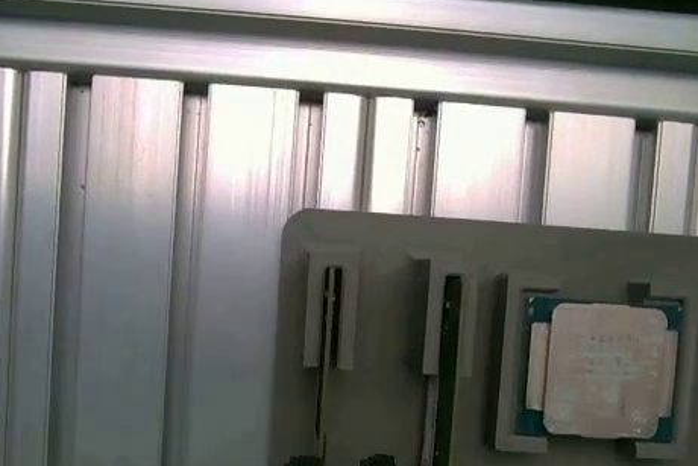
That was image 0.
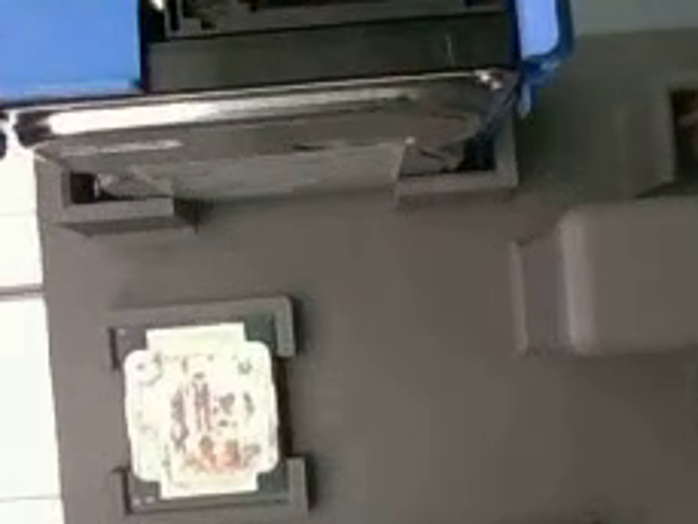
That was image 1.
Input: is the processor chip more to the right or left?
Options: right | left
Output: left
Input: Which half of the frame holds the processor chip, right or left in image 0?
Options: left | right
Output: right
